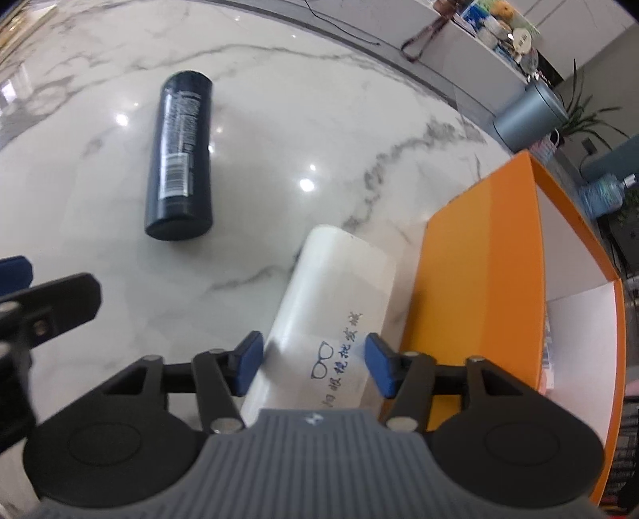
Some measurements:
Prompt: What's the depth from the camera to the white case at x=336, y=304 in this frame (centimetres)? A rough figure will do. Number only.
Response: 16

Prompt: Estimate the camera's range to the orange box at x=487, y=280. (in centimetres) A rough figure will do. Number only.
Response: 14

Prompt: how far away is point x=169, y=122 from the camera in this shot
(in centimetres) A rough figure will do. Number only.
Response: 16

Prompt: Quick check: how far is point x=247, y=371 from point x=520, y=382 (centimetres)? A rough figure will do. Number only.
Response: 10

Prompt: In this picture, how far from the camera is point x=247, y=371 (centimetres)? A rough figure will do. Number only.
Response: 11

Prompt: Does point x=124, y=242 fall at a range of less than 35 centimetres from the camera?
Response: yep

